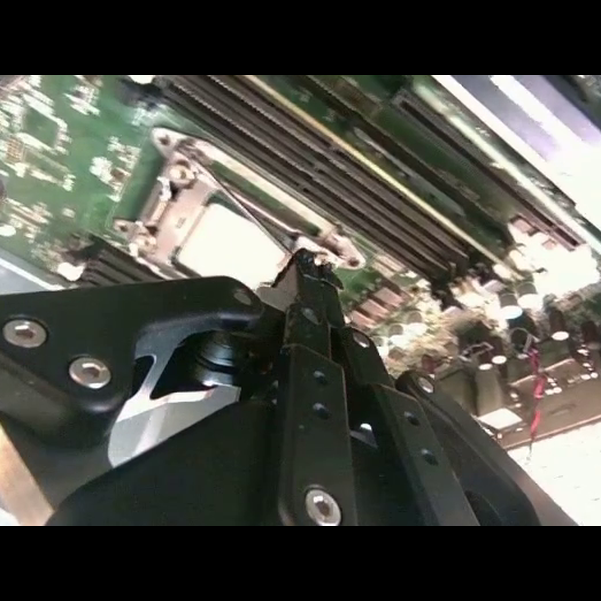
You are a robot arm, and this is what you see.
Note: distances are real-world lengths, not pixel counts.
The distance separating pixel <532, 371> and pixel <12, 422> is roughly 21.6 cm.
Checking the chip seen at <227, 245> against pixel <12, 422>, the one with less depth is pixel <12, 422>.
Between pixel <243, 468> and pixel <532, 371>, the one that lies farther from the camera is pixel <532, 371>.
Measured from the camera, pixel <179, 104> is 16.1 cm away.
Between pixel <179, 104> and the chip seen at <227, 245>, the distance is 6.1 cm.
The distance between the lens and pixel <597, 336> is 20.4 cm.
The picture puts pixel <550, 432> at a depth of 21.3 cm.
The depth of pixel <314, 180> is 17.8 cm.
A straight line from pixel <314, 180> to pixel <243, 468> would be 13.1 cm long.
